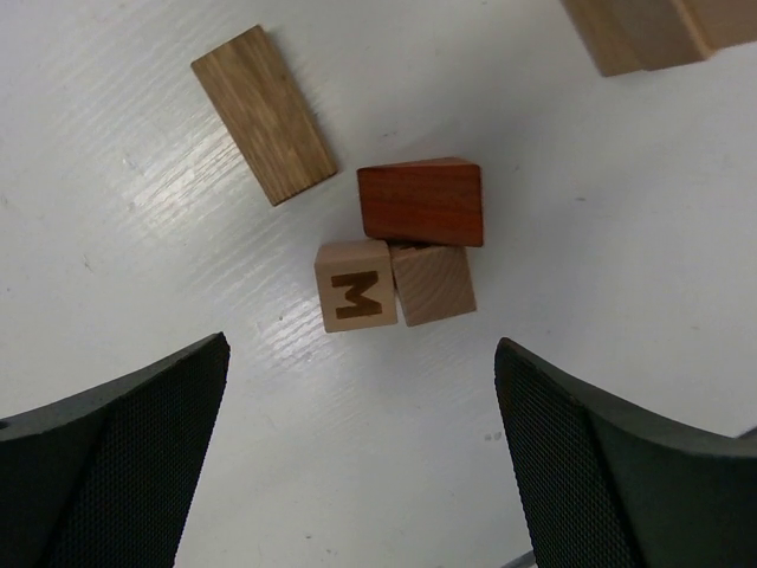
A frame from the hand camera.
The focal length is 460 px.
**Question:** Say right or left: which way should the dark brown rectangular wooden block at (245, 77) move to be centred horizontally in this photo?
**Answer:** Right.

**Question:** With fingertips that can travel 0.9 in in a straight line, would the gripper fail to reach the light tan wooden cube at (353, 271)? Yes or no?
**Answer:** Yes.

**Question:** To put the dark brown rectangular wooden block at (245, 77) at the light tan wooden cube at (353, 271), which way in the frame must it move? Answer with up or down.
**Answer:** Down.

